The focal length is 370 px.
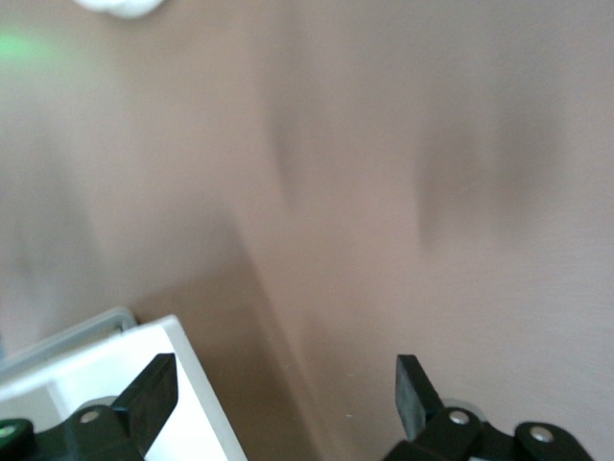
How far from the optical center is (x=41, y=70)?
370 mm

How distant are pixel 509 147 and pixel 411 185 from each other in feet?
0.168

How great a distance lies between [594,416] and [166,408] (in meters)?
0.204

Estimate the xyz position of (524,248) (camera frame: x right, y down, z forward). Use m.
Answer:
(0.106, 0.007, 0.183)

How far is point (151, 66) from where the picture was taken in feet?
0.942

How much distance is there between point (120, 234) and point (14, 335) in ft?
1.397

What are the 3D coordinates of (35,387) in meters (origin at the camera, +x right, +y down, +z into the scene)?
(-0.235, 0.130, 0.315)

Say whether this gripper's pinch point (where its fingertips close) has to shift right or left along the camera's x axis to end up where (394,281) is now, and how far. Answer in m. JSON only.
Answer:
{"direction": "right", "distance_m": 0.062}

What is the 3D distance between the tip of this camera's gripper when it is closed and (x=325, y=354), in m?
0.108

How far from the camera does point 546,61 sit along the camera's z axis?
0.160 metres

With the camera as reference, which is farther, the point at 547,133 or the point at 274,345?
the point at 274,345

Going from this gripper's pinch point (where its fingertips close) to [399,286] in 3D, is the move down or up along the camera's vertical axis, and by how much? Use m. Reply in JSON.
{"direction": "up", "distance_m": 0.031}

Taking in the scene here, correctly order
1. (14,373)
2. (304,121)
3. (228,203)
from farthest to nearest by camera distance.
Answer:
(14,373) → (228,203) → (304,121)

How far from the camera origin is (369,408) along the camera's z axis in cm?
25.9

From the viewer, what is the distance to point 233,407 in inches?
13.50

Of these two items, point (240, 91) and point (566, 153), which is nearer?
point (566, 153)

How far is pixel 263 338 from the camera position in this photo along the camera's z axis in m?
0.298

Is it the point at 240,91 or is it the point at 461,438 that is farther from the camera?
the point at 240,91

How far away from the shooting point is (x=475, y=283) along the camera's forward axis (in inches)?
7.87

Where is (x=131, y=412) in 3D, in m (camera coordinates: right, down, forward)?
(-0.055, 0.055, 0.115)

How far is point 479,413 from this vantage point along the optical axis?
0.216 m

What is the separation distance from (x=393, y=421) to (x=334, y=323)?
0.077 meters

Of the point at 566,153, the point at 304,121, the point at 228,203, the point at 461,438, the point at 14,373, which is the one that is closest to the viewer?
the point at 461,438

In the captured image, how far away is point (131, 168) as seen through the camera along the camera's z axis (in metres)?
0.332

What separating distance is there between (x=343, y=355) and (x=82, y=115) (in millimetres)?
325

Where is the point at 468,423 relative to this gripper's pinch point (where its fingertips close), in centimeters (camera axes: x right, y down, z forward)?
(5.4, -1.1, -6.3)

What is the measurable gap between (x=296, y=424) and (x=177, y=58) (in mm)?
299
